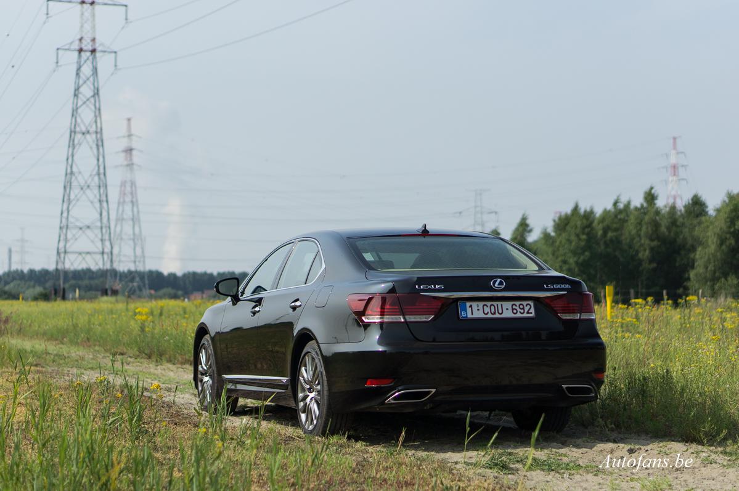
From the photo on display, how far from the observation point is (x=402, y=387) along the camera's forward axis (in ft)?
20.1

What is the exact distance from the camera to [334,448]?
592cm

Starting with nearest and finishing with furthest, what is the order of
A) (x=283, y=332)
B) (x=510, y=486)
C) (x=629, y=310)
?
1. (x=510, y=486)
2. (x=283, y=332)
3. (x=629, y=310)

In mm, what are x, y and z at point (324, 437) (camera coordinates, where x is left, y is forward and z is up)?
(312, 6531, -1335)

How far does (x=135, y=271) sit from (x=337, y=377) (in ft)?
191

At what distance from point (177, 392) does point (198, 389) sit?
3.75 ft

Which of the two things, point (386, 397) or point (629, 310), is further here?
point (629, 310)

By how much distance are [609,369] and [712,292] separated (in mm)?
69191

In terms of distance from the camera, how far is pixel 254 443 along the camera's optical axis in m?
4.79

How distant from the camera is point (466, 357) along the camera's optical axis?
6168mm

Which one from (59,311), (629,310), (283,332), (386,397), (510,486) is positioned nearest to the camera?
(510,486)

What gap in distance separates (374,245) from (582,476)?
2399 millimetres

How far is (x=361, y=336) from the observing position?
20.5 ft

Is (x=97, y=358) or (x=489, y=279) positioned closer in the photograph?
(x=489, y=279)

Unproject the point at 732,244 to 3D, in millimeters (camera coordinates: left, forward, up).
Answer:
(-29898, 77500, 51)

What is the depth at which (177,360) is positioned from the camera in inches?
587

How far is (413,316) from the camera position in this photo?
6.18 metres

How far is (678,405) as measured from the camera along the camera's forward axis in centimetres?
716

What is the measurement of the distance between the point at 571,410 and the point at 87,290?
71878 millimetres

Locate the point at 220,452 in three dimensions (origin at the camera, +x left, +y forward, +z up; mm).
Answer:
(675, 4262, -938)

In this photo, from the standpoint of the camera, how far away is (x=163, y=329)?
664 inches

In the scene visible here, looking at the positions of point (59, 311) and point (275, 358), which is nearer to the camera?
point (275, 358)

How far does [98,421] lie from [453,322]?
2451 mm
